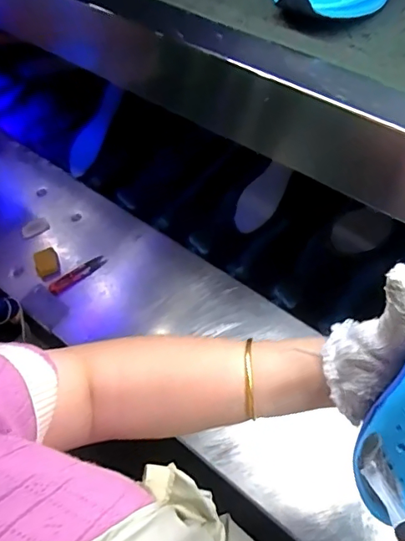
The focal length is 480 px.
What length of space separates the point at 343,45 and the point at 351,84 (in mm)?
61

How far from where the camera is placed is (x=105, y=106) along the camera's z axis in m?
1.01

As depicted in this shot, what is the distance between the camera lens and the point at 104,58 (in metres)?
0.58

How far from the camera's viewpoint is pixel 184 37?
0.43 metres

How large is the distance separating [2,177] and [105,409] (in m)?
0.82

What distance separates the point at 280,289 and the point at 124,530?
0.59 meters

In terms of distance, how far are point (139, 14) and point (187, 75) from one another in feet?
0.26

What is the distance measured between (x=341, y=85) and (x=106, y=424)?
1.026 feet

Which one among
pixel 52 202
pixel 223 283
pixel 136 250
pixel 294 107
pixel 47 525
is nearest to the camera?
pixel 47 525

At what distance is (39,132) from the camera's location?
1.15 metres

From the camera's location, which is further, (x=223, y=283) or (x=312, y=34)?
(x=223, y=283)

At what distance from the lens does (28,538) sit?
0.22m

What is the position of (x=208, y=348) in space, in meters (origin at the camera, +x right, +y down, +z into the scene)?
(0.006, 0.057, 0.362)

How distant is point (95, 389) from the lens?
1.183 feet

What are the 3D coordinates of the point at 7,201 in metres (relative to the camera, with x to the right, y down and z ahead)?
(-0.385, -0.141, 1.020)

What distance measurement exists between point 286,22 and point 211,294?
0.45 m

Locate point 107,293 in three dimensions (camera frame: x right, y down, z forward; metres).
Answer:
(-0.154, 0.036, 0.828)

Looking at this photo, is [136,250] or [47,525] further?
[136,250]

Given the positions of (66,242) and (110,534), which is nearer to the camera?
(110,534)

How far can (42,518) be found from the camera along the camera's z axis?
0.23 m

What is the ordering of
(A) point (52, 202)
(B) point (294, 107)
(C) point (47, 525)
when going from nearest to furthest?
(C) point (47, 525) < (B) point (294, 107) < (A) point (52, 202)

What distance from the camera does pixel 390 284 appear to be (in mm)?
248

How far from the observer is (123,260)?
2.831 ft
